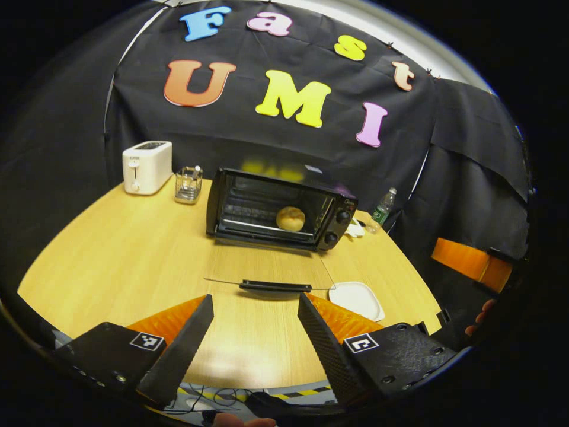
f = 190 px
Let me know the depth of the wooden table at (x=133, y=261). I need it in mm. 270 mm.
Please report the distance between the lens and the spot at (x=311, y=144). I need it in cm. 86 cm.
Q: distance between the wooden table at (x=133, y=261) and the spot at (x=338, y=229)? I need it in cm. 46 cm.
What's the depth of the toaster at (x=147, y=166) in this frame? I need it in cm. 43 cm.
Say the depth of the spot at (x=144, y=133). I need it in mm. 585 mm.
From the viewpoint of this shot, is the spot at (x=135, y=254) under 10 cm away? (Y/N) N.
